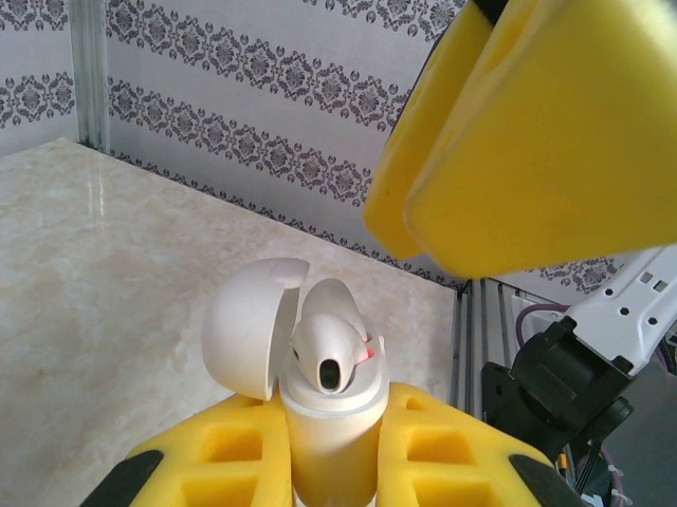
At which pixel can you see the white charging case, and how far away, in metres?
[330,424], 0.070 metres

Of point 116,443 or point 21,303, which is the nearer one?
point 116,443

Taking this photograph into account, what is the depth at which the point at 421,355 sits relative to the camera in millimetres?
499

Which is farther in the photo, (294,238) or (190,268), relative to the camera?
(294,238)

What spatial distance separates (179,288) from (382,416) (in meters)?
0.453

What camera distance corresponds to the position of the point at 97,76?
71.2 cm

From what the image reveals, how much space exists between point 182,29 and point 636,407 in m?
0.833

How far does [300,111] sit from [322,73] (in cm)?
6.7

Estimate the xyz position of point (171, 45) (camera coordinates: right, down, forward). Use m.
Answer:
(-0.256, -0.339, 0.662)

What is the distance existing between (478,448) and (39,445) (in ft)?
1.197

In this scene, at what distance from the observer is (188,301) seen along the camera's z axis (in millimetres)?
474

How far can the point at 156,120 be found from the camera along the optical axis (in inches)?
28.98

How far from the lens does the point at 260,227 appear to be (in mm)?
642

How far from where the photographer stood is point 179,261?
20.74 inches

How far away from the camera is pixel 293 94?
64.3cm

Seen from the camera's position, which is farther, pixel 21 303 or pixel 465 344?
pixel 465 344

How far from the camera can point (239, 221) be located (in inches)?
25.24

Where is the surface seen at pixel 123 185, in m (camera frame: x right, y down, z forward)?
(-0.321, -0.111, 0.639)
